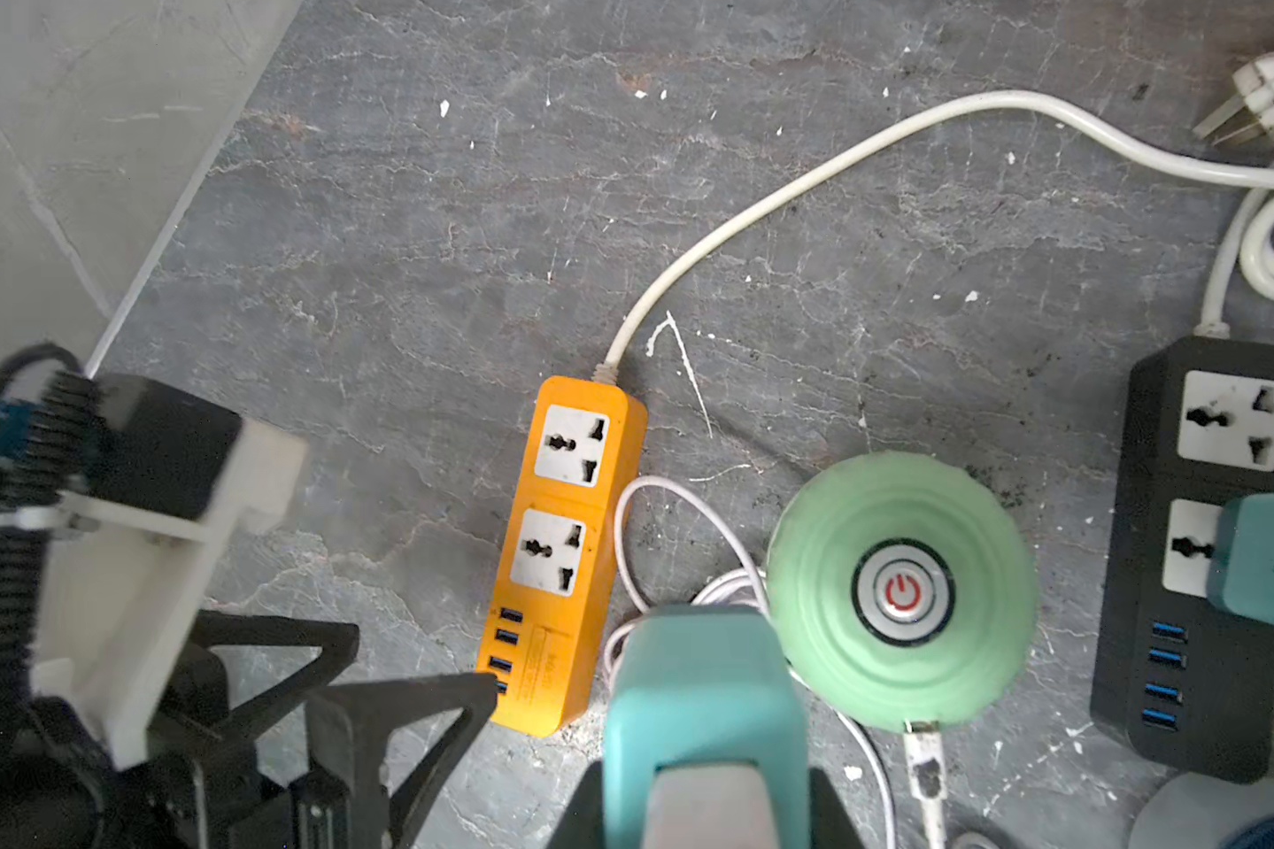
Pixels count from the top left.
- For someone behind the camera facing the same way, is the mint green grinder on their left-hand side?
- No
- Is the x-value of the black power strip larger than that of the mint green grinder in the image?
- Yes
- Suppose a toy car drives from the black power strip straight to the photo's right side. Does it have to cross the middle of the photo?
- No
